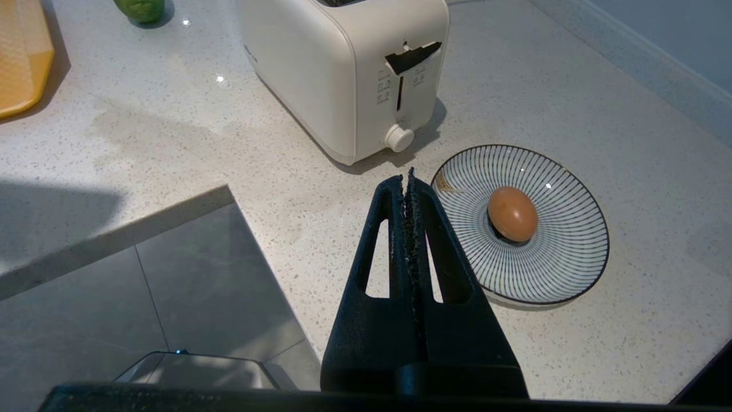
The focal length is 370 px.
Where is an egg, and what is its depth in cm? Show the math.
Location: (513, 213)
Edge pixels: (498, 188), (527, 241)
Size in pixels = √((527 − 498)² + (241 − 188)²) = 60 px
Physical size ≈ 5.9 cm
Depth = focal length × physical size / size in pixels = 370 × 5.9 / 60 = 36.4 cm
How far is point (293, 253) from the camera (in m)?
0.360
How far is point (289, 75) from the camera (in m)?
0.380
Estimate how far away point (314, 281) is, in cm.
34.7
